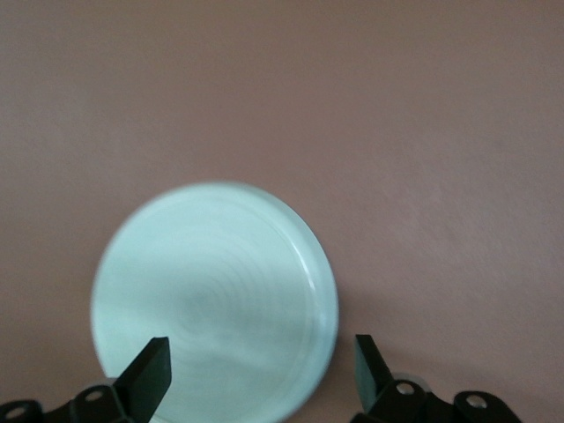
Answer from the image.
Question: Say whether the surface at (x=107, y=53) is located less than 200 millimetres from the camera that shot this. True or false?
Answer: false

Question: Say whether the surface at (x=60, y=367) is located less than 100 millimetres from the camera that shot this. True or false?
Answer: false

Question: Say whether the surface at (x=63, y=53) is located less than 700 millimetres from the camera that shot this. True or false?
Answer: true

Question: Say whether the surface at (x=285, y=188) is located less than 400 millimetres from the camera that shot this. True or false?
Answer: true

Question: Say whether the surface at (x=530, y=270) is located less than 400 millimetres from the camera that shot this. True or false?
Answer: true

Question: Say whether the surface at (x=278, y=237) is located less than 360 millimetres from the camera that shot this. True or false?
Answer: true

